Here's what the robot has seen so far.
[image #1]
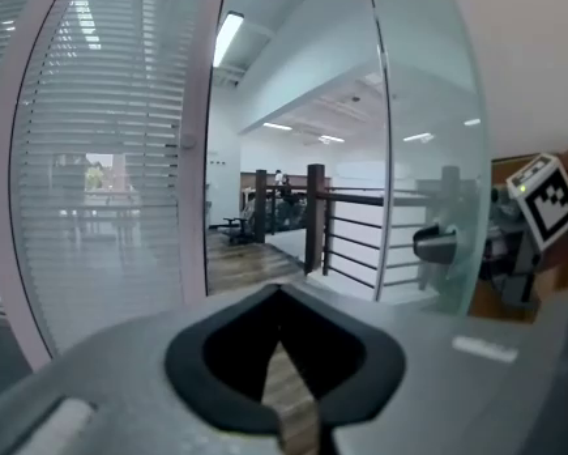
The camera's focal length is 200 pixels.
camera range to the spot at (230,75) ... 116.8 inches
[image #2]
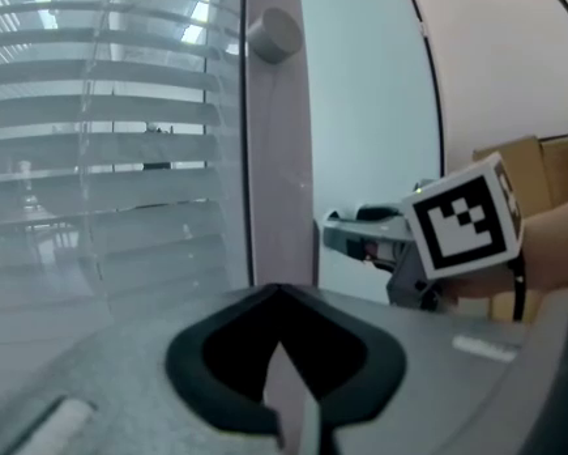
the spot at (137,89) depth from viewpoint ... 2.8 inches
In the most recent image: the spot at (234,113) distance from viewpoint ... 3.6 inches
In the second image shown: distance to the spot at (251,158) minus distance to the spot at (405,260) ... -1.3 inches
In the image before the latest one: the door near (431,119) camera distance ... 31.2 inches
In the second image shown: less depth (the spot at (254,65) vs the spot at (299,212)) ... The spot at (254,65)
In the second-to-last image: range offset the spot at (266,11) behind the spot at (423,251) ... 54.2 inches
